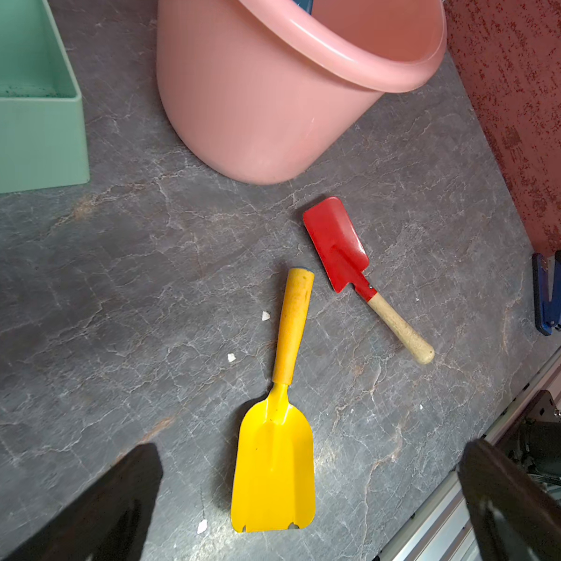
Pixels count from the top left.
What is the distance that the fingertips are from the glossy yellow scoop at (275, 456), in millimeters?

Around 195 mm.

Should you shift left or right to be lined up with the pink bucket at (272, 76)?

Left.

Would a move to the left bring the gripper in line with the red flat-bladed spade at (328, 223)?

No.

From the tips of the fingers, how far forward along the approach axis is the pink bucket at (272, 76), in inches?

Around 7 in.

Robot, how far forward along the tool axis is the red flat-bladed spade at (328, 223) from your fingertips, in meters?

Around 0.29 m.

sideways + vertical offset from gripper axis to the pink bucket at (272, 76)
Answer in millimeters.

24 mm to the left, 104 mm up.

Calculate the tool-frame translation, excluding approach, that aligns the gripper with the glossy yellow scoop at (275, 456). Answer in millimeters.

30 mm to the left, 158 mm down.

